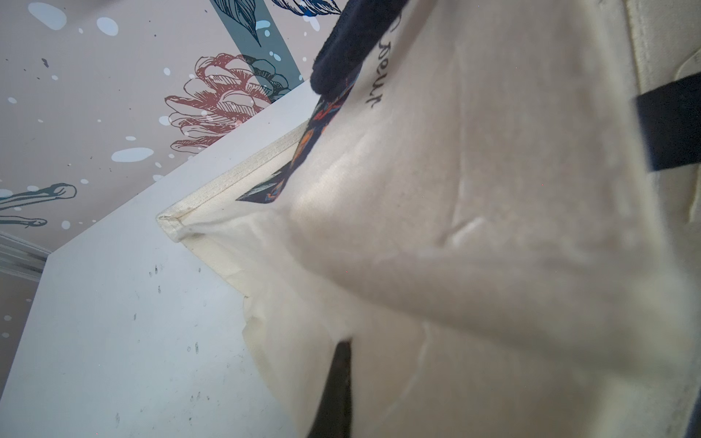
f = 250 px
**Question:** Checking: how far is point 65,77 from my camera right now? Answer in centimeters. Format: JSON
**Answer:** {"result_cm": 38.3}

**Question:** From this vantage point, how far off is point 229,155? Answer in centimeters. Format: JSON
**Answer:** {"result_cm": 46.0}

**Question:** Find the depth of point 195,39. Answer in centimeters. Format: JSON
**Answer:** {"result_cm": 43.5}

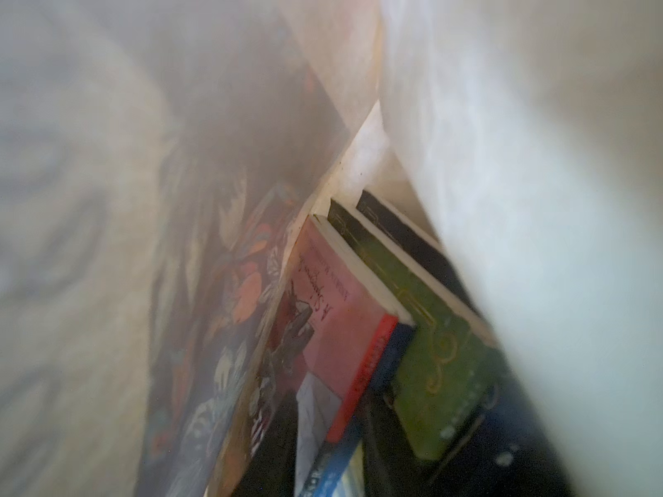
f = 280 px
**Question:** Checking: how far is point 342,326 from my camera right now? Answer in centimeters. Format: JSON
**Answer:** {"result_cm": 10.8}

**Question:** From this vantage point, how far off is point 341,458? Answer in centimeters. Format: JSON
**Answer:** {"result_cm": 10.3}

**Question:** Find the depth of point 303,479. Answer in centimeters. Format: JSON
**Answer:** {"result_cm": 10.1}

